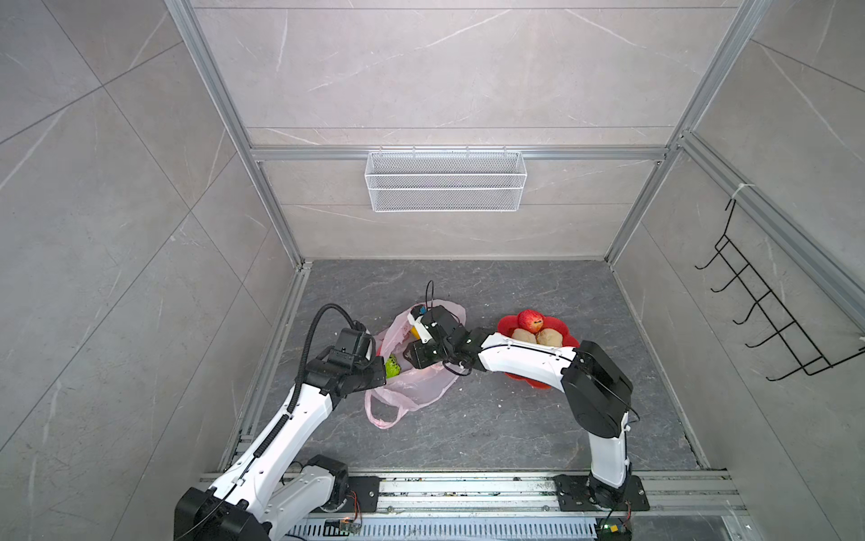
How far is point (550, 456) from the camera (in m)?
0.806
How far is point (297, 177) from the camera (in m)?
1.013
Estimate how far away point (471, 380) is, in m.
0.931
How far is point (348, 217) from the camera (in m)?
1.123
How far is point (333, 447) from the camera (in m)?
0.822
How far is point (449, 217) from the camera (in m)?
1.136
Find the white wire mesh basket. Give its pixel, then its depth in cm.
(393, 183), 90.8 cm
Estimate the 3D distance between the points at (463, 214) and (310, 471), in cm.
84.4
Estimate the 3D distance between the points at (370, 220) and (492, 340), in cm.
69.6
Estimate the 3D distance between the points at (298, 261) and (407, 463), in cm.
83.1
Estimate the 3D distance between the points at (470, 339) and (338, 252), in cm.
76.3
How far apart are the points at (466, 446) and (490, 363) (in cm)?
32.0
